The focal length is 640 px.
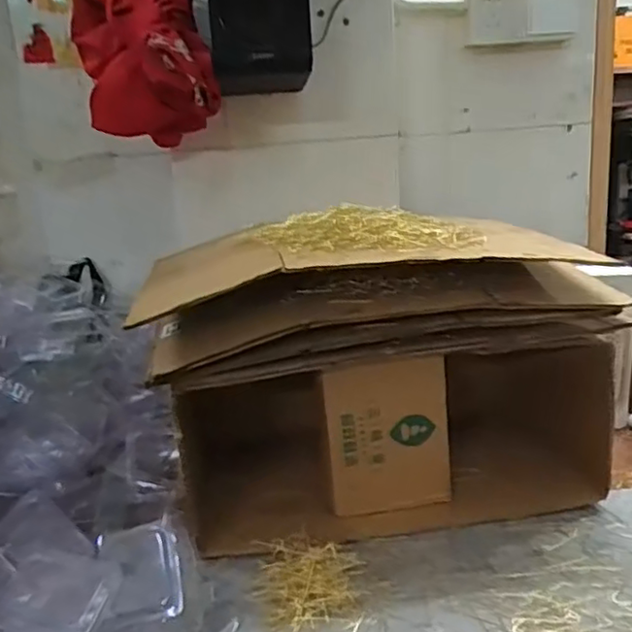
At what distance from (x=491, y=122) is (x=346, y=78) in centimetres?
31.2

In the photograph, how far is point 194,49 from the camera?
30.97 inches

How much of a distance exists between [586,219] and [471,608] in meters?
0.804

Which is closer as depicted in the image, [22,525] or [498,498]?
[22,525]

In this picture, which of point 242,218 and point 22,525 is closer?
point 22,525

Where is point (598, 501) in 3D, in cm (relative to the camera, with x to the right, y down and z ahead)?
(34.7, 22.8, 78.5)

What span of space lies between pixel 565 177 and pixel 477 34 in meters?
0.301

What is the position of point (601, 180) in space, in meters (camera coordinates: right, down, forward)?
(0.519, -0.247, 1.167)

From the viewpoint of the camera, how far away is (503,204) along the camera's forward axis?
117.4 centimetres

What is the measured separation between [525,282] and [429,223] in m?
0.135

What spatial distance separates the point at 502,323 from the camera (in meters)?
0.655

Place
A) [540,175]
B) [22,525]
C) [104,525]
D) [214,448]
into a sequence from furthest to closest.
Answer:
[540,175]
[214,448]
[104,525]
[22,525]

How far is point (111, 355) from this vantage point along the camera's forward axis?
89.6 cm

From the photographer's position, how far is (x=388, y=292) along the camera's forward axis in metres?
0.685

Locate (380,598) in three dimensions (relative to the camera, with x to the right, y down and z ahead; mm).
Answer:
(64, 282, 634)

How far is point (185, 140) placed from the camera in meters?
0.906

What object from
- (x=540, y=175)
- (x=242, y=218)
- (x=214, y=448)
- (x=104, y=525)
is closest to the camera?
(x=104, y=525)

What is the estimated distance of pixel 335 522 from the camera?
0.766m

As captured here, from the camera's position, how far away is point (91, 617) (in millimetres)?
588

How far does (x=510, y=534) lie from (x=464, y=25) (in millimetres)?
795

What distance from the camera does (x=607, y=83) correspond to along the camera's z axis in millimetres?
1127

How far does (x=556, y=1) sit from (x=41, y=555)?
43.02 inches

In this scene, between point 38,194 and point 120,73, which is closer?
point 120,73
